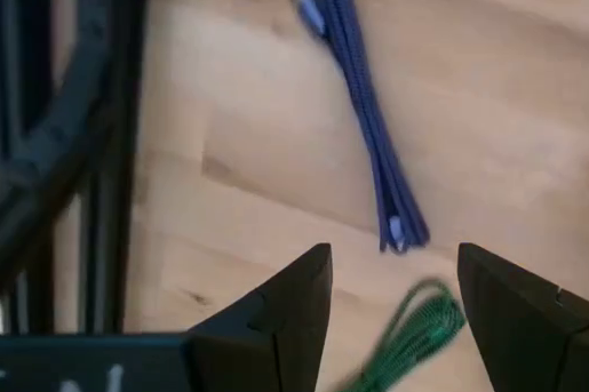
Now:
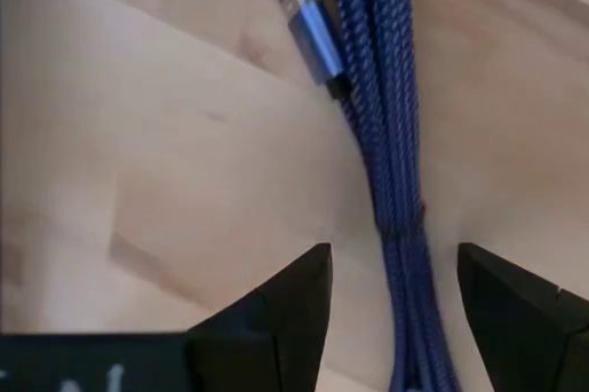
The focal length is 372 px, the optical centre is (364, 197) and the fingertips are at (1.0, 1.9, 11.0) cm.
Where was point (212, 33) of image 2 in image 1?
[257, 22]
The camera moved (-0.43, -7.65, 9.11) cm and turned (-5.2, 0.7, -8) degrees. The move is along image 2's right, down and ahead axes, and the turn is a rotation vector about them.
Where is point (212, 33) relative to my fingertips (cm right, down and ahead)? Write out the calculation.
In image 1: (257, 22)
Lens distortion: small
Without the rotation = (257, 22) rotated by (5.2, -0.7, 8) degrees = (276, -36)
Parallax in y = -36 − 33 = -69 px
Pixels from centre = -36 − 197 = -233 px
Depth = (focal length × move down − pixels from centre × move ahead) / parallax = (372 × (-7.65) − (-233) × 9.11) / (-69) = (-2845.8 − (-2122.63)) / (-69) = -723.17 / (-69) = 10.5 cm
Right of the camera = (x − centre x) × depth / focal length = (212 − 364) × 10.5 / 372 = -4.3 cm
Down from the camera = (y − centre y) × depth / focal length = (33 − 197) × 10.5 / 372 = -4.6 cm
From the fingertips = (right, down, depth) − fingertips = (-4.3, -4.6, 10.5) − (1.0, 1.9, 11.0) = (-5.3, -6.5, -0.5) cm
Between the fingers? no
